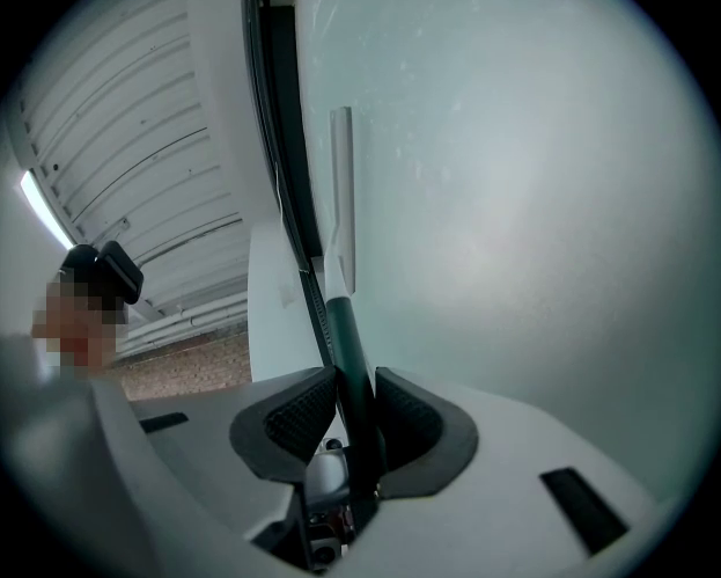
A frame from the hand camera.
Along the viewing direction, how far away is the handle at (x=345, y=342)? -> 10.7 cm
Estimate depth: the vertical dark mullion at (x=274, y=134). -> 29.3 cm
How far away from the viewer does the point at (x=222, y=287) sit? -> 171.4 cm
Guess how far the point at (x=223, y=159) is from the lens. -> 76.1 cm
